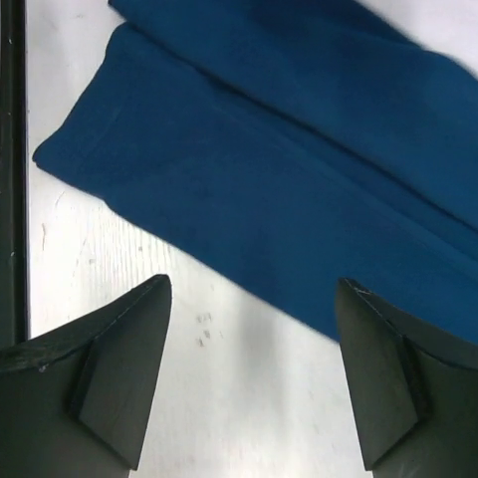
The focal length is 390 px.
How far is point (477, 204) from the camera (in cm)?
26.6
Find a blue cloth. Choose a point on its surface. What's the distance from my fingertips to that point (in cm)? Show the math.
Where the fingertips would meet: pixel (252, 291), depth ~ 14.9 cm
Blue cloth: pixel (283, 138), depth ~ 26.7 cm
Ahead = object depth - fingertip depth = 26.7 - 14.9 = 11.8 cm
Right of the fingertips ~ 1.9 cm
Down from the fingertips ~ -8.9 cm
Distance = sqrt(ahead**2 + right**2 + down**2) = sqrt(11.8**2 + 1.9**2 + (-8.9)**2) = 14.9 cm
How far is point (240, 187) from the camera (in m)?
0.266
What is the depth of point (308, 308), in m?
0.272
